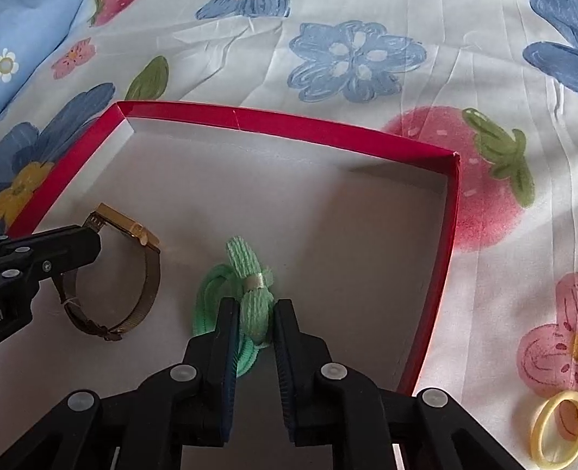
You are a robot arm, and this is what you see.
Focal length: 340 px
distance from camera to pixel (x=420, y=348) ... 9.4 centimeters.
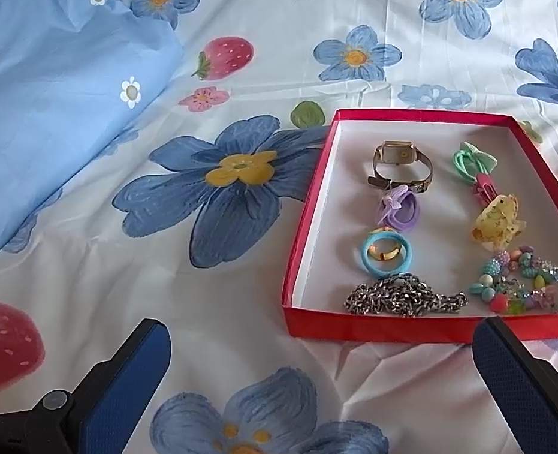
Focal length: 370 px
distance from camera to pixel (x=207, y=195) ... 37.4 centimeters.
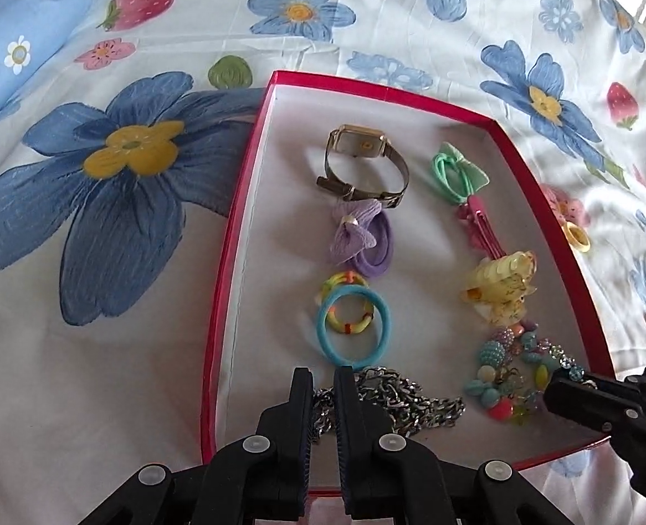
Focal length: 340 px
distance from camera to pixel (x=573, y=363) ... 16.0 centimeters.
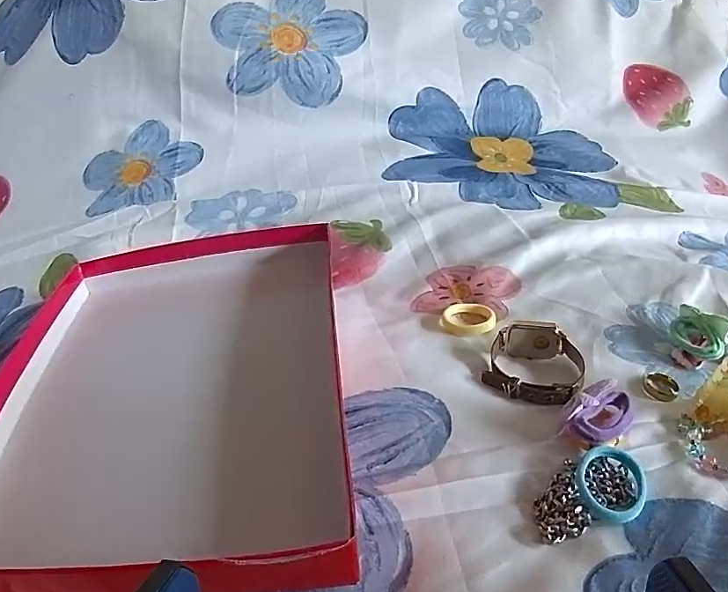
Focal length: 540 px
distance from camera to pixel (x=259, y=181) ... 59.2 centimeters.
